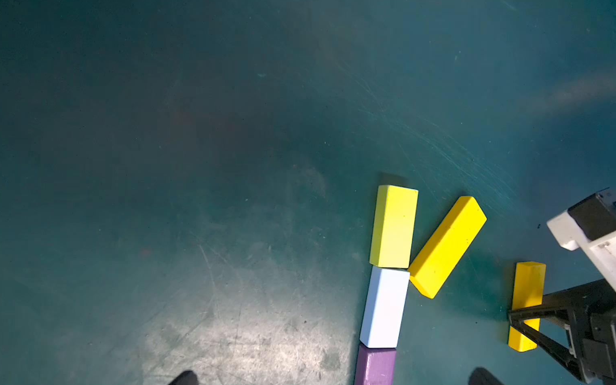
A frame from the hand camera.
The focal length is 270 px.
From the lens, the spot at (x=112, y=105) is about 0.16 meters away.
Along the camera's viewing axis, the spot at (x=153, y=126) is 0.17 meters out.
Of the spot at (x=117, y=290) and the spot at (x=254, y=361), nearest the camera position is the spot at (x=117, y=290).
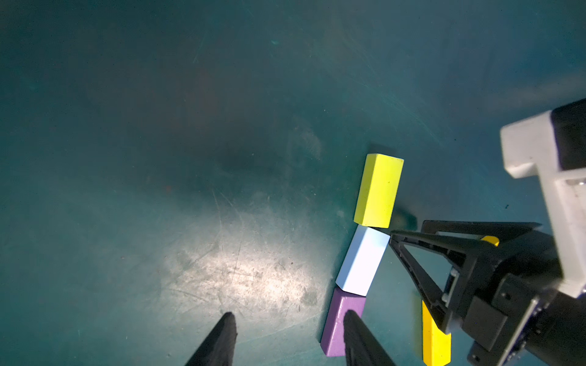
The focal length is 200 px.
From the lens, the spot at (x=192, y=317) is about 0.17 meters away.
Along the camera's viewing axis, the spot at (x=338, y=165) is 0.18 meters out.
Of the spot at (x=430, y=89) and the spot at (x=422, y=349), nearest the camera position is the spot at (x=430, y=89).
